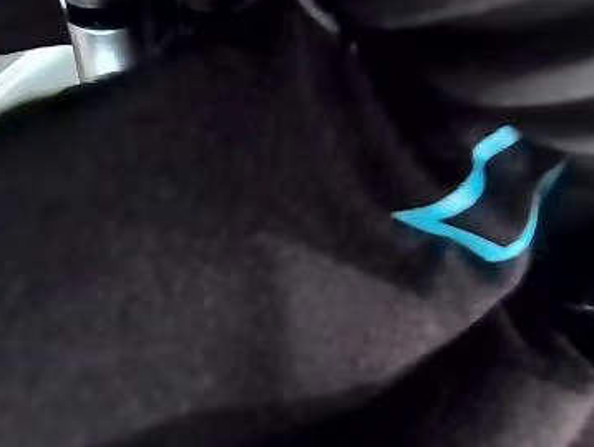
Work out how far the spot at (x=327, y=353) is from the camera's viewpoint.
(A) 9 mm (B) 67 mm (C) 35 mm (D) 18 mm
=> B
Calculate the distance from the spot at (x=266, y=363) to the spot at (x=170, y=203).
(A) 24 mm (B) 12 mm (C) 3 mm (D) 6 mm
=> A
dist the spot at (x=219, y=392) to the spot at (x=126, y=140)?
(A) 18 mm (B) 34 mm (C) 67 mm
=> B
